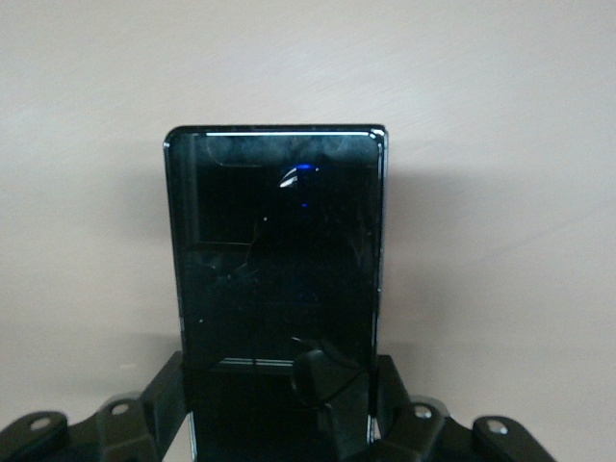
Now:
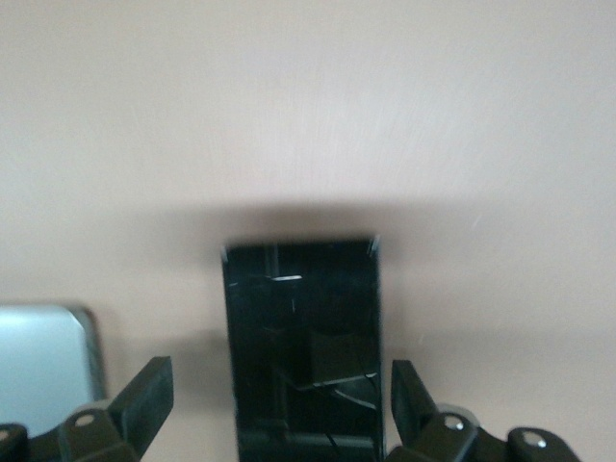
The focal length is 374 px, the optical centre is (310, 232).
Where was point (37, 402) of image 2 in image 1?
out of view
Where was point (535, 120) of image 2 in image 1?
[384, 71]
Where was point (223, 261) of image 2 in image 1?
moved
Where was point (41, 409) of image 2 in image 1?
out of view
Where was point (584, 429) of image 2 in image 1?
hidden
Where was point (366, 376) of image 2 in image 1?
moved
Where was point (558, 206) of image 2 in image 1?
[404, 171]
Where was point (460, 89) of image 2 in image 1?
[303, 29]
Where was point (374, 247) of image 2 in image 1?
moved
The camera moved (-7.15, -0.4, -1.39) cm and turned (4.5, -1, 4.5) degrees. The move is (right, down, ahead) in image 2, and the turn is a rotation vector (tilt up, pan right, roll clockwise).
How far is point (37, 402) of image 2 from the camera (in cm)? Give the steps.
In image 1: out of view, so can't triangulate
Estimated depth ≈ 18.4 cm
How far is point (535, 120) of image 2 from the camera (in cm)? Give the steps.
In image 1: (384, 71)
Lens distortion: small
Corrected for the turn = (384, 71) rotated by (-4.5, 1, -4.5) degrees = (377, 99)
Parallax in x = 377 - 535 = -158 px
Pixels from centre = 377 - 310 = 67 px
Depth = (focal length * move right - pixels from centre * move ahead) / parallax = (374 * (-7.15) - 67 * (-1.39)) / (-158) = (-2674.1 - (-93.13)) / (-158) = -2580.97 / (-158) = 16.3 cm
